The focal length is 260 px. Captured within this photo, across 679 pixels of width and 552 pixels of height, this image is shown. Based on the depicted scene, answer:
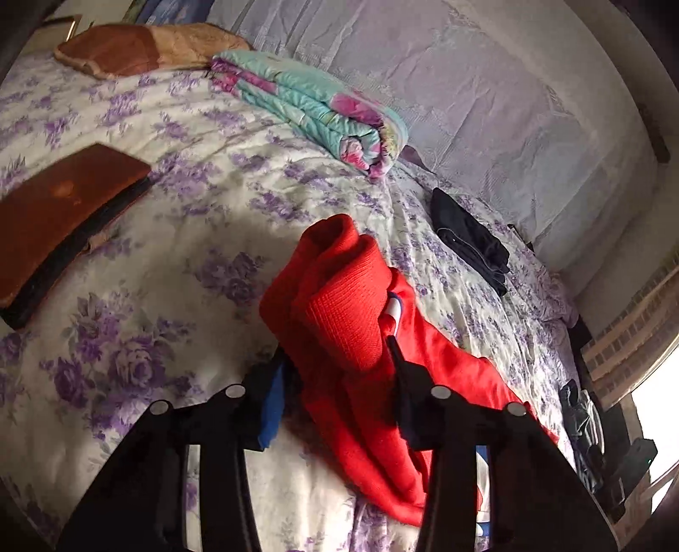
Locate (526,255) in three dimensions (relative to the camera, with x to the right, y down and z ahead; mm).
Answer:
(680, -84, 755)

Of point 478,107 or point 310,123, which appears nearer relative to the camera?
point 310,123

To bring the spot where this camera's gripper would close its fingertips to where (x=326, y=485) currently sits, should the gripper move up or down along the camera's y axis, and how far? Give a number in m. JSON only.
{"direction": "down", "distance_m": 0.061}

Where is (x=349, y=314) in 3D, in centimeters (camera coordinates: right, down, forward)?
(0.5, 1.4, 10.2)

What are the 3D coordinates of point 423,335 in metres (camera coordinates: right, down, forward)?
(0.071, 0.046, 0.203)

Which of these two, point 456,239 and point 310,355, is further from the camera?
point 456,239

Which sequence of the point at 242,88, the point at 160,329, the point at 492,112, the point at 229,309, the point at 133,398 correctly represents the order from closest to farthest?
the point at 133,398, the point at 160,329, the point at 229,309, the point at 242,88, the point at 492,112

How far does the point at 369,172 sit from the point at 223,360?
0.42 meters

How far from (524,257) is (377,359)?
0.93 metres

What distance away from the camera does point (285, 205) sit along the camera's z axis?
0.763 feet

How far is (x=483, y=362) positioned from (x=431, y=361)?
9.2cm

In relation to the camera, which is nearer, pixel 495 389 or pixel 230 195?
pixel 230 195

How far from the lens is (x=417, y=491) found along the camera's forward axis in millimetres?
92

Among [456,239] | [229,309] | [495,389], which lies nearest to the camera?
[229,309]

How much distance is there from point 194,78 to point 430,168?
73.8 cm

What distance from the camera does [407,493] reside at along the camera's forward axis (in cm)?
9.1

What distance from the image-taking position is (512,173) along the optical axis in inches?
26.48

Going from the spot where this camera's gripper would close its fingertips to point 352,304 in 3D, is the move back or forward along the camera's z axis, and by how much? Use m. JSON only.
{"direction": "back", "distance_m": 0.027}

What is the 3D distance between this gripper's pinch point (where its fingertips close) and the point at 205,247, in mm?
100

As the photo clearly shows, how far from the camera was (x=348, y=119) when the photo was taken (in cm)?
40.1

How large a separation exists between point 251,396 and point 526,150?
38.25 inches

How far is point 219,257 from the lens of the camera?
149 mm

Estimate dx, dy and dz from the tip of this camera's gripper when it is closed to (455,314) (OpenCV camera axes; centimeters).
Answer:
(16.2, 1.4, 19.6)

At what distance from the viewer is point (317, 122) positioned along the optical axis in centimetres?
40.7

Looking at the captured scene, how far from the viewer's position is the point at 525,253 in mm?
753

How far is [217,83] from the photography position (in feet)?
1.19

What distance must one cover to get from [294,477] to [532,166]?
0.98 m
